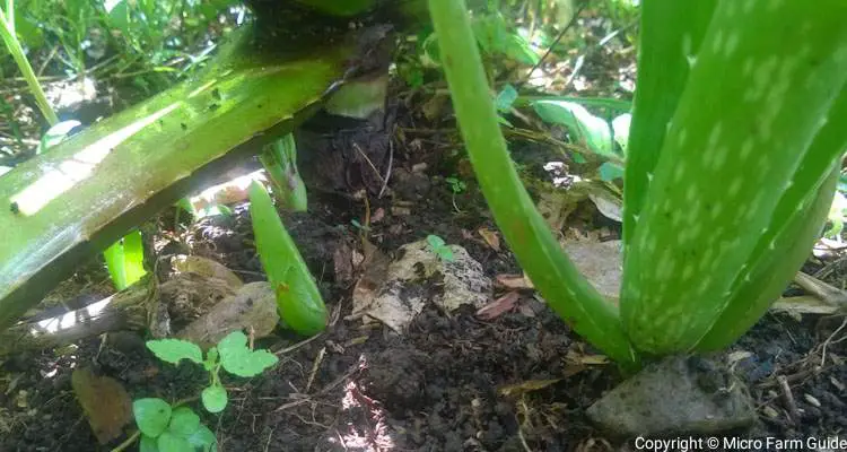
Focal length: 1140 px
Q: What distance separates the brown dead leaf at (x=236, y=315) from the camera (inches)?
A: 25.1 inches
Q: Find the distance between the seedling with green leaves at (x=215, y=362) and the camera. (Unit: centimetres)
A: 57.5 centimetres
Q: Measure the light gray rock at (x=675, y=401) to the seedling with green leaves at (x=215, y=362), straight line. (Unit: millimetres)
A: 228 millimetres
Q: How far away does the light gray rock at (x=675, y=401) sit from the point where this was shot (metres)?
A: 0.532 metres
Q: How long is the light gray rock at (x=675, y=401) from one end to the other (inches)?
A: 2.9 inches
